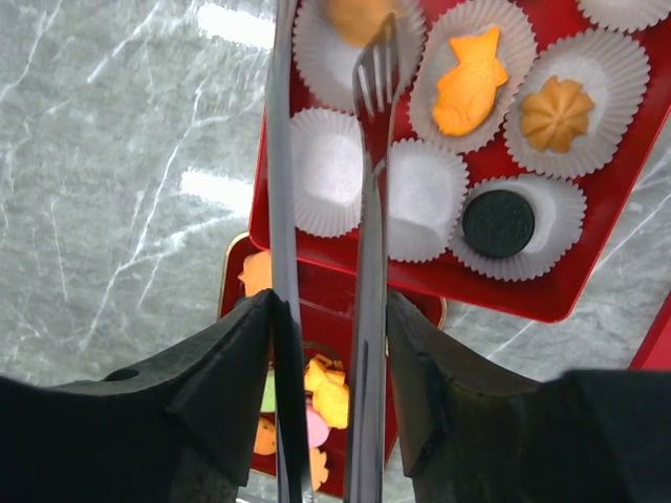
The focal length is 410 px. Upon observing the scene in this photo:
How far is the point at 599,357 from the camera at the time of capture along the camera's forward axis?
1.025 feet

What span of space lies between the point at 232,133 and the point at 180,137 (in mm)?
40

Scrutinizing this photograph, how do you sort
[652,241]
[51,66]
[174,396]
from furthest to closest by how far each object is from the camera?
[51,66]
[652,241]
[174,396]

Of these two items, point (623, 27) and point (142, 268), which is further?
point (142, 268)

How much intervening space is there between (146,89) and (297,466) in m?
0.280

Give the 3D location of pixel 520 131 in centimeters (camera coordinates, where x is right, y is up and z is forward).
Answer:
(10.7, 7.1, 24.8)

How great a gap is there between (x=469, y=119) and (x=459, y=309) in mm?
142

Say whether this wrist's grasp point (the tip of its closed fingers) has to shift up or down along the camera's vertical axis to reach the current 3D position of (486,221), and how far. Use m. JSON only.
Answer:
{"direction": "up", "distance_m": 0.037}

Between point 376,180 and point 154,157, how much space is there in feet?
0.726

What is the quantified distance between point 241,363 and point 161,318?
29.2 centimetres

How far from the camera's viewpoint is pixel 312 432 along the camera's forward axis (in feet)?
1.183

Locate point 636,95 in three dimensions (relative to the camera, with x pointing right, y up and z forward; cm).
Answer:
(15.9, 8.3, 22.1)

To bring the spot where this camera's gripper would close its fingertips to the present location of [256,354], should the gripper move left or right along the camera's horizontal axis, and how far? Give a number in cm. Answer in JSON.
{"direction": "left", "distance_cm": 2.0}

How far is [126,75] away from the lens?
0.292 metres

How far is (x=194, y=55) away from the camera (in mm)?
279

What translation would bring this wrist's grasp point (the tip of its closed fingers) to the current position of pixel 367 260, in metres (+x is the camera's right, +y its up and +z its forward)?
(0.014, 0.014, 0.006)

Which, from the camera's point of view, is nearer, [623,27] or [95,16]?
[623,27]

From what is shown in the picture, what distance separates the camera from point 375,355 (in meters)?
0.142

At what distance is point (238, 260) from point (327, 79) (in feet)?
0.480

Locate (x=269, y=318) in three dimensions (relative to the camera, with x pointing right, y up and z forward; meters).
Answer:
(-0.025, -0.024, 0.141)

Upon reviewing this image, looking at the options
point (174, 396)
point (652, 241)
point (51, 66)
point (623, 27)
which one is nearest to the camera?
point (174, 396)

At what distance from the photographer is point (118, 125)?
306 millimetres

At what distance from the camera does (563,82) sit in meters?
0.241

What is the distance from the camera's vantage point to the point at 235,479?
0.329ft

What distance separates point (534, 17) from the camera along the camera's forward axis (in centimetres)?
23.1

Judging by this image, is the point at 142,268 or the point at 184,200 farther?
the point at 142,268

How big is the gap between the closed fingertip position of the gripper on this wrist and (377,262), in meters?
0.023
